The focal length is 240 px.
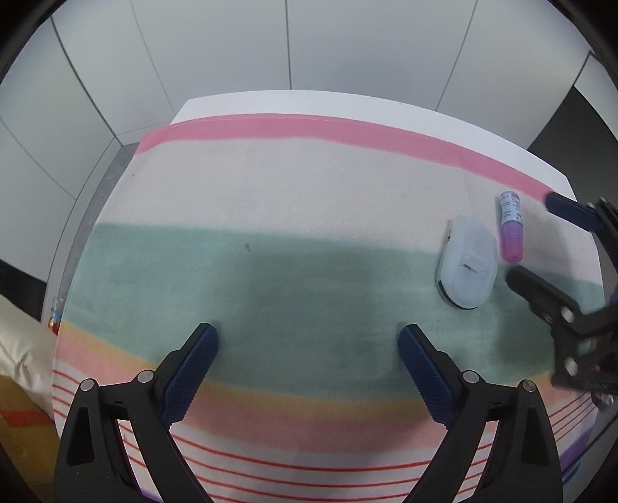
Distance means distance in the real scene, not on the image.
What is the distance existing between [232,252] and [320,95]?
170 mm

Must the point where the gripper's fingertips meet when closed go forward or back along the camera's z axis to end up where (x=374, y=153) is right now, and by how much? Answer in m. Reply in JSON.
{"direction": "forward", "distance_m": 0.027}

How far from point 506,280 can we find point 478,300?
0.142 feet

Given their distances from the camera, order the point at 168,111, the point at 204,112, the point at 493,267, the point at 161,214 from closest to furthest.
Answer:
1. the point at 493,267
2. the point at 161,214
3. the point at 204,112
4. the point at 168,111

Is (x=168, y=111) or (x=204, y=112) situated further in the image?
(x=168, y=111)

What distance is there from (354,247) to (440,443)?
13.1 centimetres

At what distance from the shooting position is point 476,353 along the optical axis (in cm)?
10.9

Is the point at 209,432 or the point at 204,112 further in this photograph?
the point at 204,112

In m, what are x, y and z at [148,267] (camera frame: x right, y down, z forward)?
(-0.101, 0.004, 0.128)

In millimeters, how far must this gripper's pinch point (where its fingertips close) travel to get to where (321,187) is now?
84

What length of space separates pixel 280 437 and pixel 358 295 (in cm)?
8.7

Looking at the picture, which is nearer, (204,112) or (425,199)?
(425,199)

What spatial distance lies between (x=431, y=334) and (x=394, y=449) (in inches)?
2.69

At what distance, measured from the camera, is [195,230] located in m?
0.136

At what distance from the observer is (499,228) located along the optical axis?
0.137 meters

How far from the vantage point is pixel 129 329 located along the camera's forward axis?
4.47 inches

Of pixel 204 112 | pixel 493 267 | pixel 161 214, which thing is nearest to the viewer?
pixel 493 267

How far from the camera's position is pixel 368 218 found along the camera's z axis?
0.138 metres

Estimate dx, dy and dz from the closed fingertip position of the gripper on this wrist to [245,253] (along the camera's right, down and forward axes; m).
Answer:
(-0.035, -0.039, 0.000)

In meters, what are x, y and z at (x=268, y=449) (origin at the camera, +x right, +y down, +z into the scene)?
(-0.020, 0.097, 0.094)

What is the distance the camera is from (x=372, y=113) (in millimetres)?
176

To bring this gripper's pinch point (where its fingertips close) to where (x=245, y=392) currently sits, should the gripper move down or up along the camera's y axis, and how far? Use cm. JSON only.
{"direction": "down", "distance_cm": 3.1}

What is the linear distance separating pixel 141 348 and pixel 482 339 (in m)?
0.207

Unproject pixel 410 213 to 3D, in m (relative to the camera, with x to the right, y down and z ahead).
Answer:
(0.066, -0.031, 0.140)

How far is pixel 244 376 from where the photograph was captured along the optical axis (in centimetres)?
10.8

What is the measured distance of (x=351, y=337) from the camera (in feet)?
0.377

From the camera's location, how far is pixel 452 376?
0.067 m
